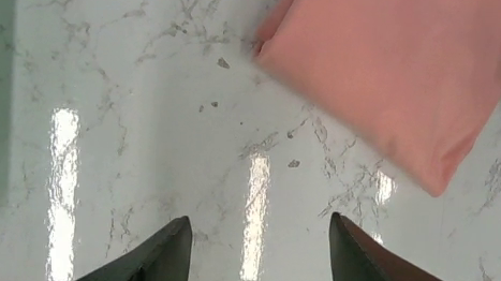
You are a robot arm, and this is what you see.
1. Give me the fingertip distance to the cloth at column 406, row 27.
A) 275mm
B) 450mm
A)
